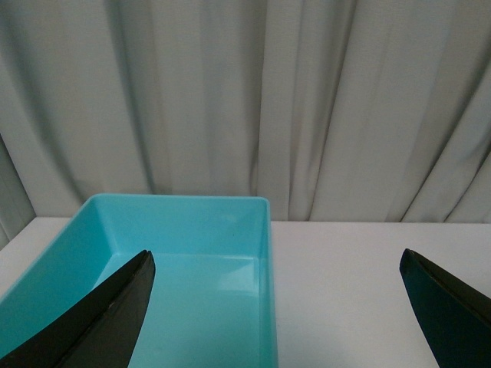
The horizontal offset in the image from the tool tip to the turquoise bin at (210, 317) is 0.051 m left.
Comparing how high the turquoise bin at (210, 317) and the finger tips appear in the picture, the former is lower.
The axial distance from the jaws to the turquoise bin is 0.166 m.
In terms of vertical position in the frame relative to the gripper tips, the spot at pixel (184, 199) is further up.
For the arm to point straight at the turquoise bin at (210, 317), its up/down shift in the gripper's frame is 0.253 m down.
